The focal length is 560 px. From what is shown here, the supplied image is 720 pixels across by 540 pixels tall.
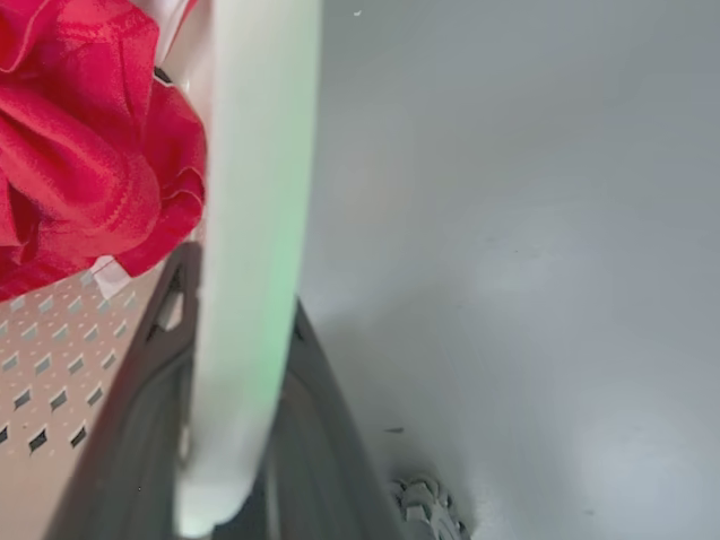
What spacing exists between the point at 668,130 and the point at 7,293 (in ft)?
1.168

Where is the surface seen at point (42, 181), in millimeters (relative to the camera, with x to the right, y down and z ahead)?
(-103, -29, 165)

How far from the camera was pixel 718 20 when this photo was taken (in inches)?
13.34

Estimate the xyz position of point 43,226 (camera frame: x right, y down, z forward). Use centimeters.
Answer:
(-11.8, -1.6, 19.0)

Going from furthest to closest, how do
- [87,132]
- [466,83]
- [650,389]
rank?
1. [650,389]
2. [466,83]
3. [87,132]

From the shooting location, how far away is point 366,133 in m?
0.343

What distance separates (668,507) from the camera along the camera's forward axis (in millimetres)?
489

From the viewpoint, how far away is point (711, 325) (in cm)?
40.8

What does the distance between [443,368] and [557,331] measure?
0.077 metres

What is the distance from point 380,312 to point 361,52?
0.174 m

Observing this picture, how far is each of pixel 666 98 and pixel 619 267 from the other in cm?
10.1

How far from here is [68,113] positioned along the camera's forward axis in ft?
0.540

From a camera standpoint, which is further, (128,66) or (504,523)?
(504,523)

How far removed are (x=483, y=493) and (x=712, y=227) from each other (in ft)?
0.819

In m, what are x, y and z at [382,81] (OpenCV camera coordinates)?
(0.013, -0.109, 0.329)

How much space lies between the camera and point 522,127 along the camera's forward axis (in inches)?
13.53

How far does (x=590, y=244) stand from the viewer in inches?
14.96

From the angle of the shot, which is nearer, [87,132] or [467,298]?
[87,132]

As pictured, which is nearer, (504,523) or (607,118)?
(607,118)

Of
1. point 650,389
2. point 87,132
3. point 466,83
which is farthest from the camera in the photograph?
point 650,389

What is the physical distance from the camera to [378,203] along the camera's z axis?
0.365 meters

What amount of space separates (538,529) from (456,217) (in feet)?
0.927

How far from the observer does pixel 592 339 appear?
0.414 metres
